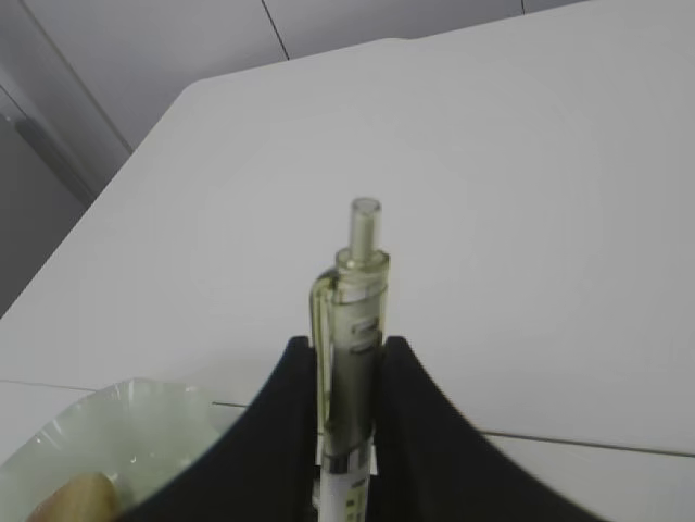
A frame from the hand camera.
How much distance separates the camera from the pale pen at <354, 315>? Answer in a sentence.
Answer:
The estimated depth of the pale pen at <354, 315> from the camera is 0.104 m.
Tell me: point <65, 214> or point <229, 314>, which is nearer the camera? Answer in a sentence.
Answer:
Between point <65, 214> and point <229, 314>, the one closer to the camera is point <229, 314>.
Along the viewing direction, how far away is point <16, 435>? Answer in a sentence.
Answer:
The distance from the camera to point <16, 435> is 0.515 m.
How distant is the pale pen at <354, 315> from point <103, 184>? Answer in a sentence.
Answer:
The straight-line distance between point <103, 184> and the pale pen at <354, 315> is 1.478 m.
